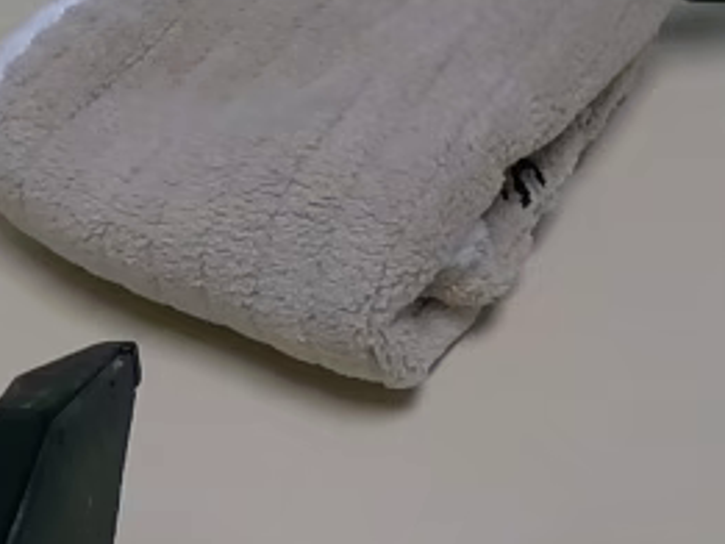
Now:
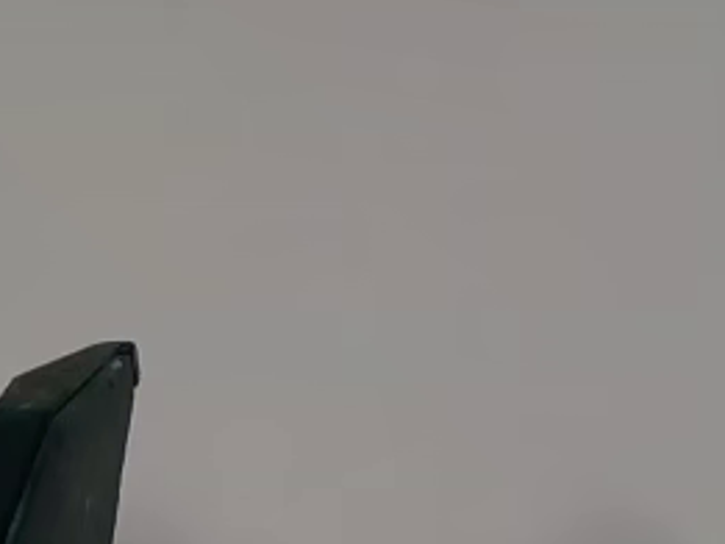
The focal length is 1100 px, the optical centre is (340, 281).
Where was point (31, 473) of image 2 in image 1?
on the gripper
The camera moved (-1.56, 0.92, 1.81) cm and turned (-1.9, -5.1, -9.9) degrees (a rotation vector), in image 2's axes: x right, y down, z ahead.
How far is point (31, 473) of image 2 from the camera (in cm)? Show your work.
In image 1: it moves with the camera, so can't triangulate
Estimated depth ~ 8.9 cm
